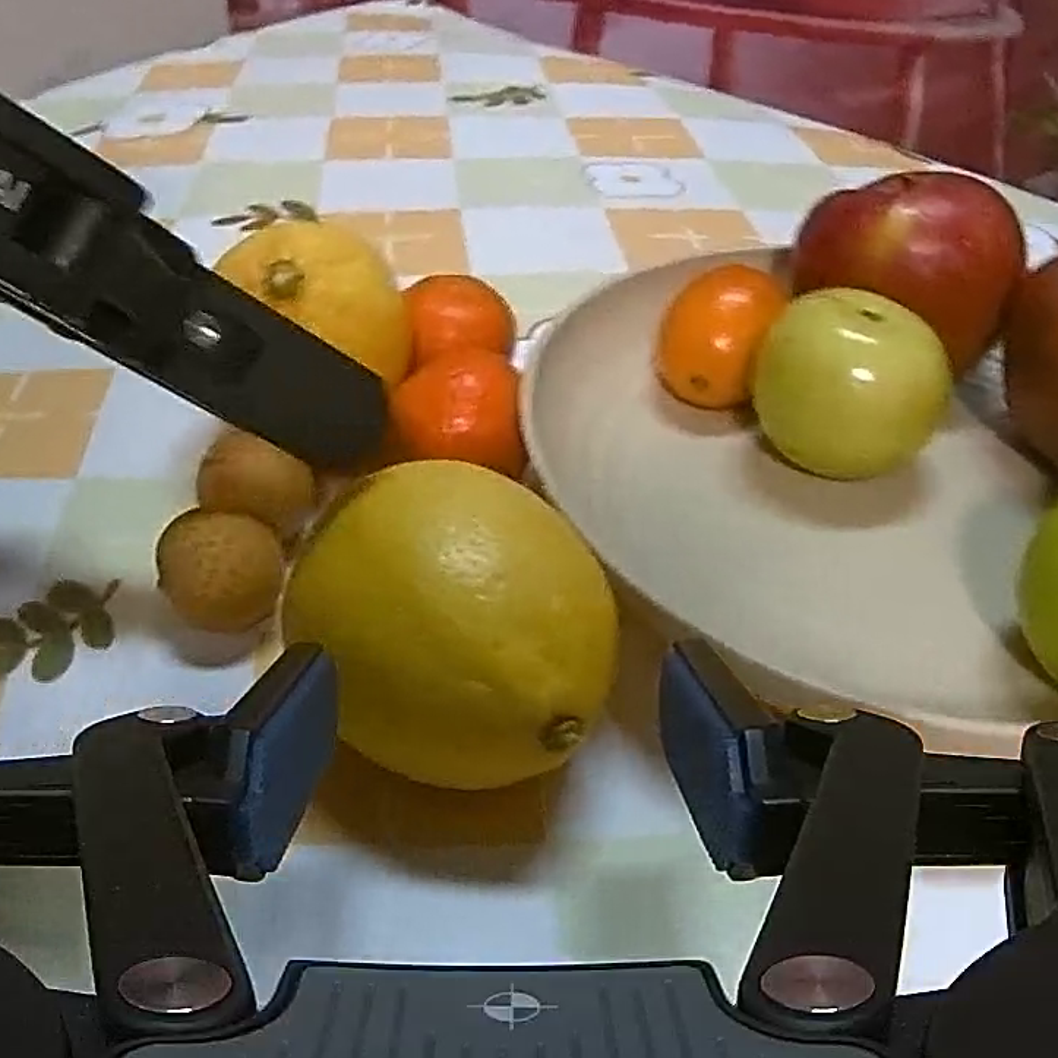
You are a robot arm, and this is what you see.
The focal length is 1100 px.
Input: Which side of the small brown round fruit at <220, 564> is the inner side, facing the big lemon at <463, 610>, in the image, right or left?
Output: right
Input: Suppose a straight sweep across the picture passes the tangerine at <714, 327> and then the big lemon at <463, 610>. Does it end on the right or left side?
Output: left
Input: Put a dot at the midpoint of the tangerine at <714, 327> and the small brown round fruit at <220, 564>: is the small brown round fruit at <220, 564> to the dot's left or right?
Output: left
Input: Would the big lemon at <463, 610> need a longer hook than the tangerine at <714, 327> to pull it in to the camera?
Output: no
